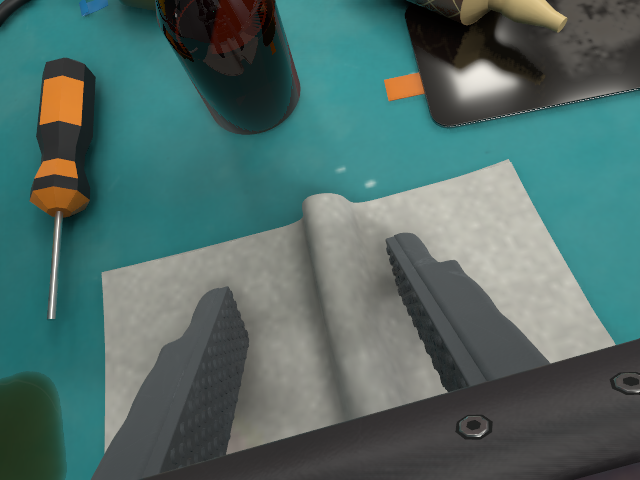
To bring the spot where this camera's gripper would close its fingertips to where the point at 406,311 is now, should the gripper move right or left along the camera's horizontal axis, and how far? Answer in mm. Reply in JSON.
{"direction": "right", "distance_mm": 34}

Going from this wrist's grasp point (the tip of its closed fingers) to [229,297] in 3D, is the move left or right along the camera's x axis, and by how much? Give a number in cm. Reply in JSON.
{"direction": "left", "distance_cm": 3.1}

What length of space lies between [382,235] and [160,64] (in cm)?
15.0

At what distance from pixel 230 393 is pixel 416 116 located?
0.140 m

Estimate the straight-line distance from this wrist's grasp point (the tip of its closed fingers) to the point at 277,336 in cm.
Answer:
2.3

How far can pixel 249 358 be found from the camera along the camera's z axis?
187 millimetres

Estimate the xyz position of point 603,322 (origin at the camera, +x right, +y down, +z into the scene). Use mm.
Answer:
(99, 29, 173)

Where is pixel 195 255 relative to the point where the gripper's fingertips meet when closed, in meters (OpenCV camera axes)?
(-0.050, -0.012, 0.022)

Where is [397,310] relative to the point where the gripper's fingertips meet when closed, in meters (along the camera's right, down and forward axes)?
(0.031, 0.007, 0.000)

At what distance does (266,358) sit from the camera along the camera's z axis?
0.186 m

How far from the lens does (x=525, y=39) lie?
0.220 m

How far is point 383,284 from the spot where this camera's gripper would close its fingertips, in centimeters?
2.6

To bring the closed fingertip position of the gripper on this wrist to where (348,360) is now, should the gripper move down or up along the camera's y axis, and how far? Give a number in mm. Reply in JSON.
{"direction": "down", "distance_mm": 21}

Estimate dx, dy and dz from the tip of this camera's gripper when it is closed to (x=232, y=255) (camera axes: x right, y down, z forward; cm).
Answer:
(-3.4, -1.2, 1.9)

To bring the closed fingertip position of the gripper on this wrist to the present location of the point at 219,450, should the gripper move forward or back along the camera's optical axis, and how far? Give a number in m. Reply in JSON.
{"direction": "back", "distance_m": 0.059}

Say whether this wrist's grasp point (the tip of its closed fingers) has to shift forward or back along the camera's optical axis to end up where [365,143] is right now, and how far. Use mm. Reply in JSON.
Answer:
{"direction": "forward", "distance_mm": 31}

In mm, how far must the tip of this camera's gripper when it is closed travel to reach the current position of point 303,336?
18

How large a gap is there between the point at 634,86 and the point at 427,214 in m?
0.101

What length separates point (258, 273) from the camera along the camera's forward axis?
0.199m

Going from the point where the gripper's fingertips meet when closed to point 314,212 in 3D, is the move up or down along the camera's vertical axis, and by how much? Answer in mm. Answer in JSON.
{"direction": "up", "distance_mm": 29}
